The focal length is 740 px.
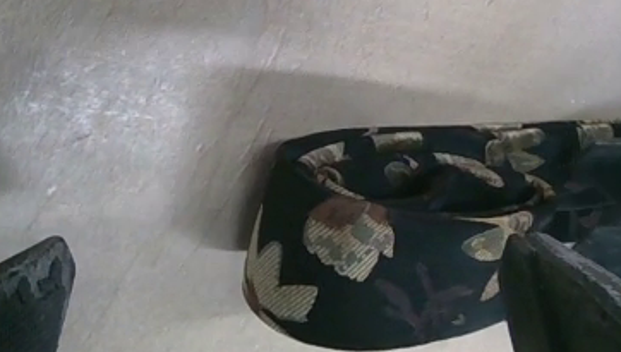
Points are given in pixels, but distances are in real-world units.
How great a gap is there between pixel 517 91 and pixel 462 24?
0.040m

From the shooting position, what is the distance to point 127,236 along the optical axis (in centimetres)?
18.7

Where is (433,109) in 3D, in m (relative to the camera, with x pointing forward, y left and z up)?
(0.224, -0.038, 0.021)

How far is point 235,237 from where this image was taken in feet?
0.676

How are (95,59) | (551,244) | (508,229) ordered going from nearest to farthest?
(551,244)
(95,59)
(508,229)

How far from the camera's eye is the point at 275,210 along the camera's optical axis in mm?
181

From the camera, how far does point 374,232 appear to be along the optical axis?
0.562 ft

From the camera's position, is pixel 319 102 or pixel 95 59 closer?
pixel 95 59

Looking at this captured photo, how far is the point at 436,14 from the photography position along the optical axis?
0.207 metres

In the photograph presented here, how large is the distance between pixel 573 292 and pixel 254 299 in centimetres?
8.7

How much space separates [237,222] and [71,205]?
0.047 m

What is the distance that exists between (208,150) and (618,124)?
17.0 cm

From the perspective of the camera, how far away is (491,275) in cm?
18.7

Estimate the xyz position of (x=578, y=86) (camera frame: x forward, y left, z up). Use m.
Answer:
(0.260, -0.097, 0.032)

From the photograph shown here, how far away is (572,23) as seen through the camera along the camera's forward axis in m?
0.241

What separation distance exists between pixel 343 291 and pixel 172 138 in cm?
5.5

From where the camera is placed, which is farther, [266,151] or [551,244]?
[266,151]

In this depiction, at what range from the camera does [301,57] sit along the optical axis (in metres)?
0.189

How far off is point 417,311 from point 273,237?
0.129 feet

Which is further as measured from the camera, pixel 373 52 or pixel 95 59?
pixel 373 52

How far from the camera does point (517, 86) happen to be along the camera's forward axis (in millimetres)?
241

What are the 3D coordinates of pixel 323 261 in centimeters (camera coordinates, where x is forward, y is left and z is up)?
(17.4, -0.3, -2.0)

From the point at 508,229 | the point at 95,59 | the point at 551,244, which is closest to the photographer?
the point at 551,244
